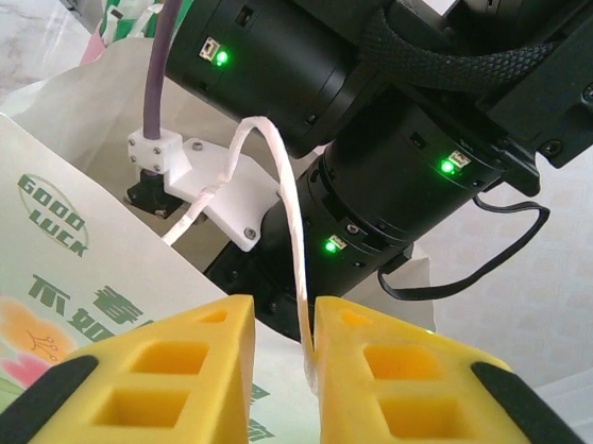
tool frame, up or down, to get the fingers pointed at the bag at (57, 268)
down
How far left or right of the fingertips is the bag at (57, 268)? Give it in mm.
left 92
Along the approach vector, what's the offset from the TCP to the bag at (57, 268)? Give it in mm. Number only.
58
